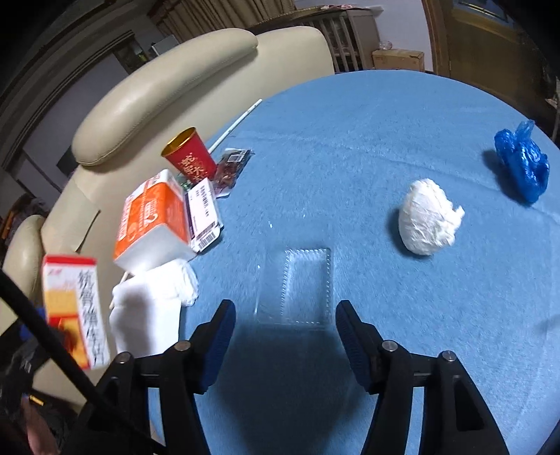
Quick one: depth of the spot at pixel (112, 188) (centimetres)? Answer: 31.9
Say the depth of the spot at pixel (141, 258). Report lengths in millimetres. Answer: 210
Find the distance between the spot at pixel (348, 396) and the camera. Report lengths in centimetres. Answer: 12.5
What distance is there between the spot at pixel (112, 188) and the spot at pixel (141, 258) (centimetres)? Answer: 24.6
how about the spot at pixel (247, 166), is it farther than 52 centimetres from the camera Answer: no
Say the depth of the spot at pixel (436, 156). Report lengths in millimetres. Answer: 197
